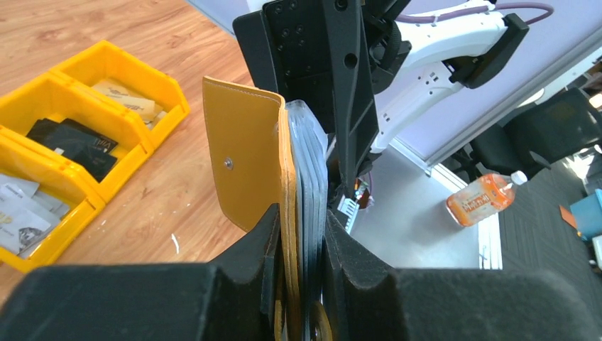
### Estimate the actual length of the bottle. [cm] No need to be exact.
Maybe 20 cm.

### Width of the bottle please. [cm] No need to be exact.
My estimate is 9 cm.

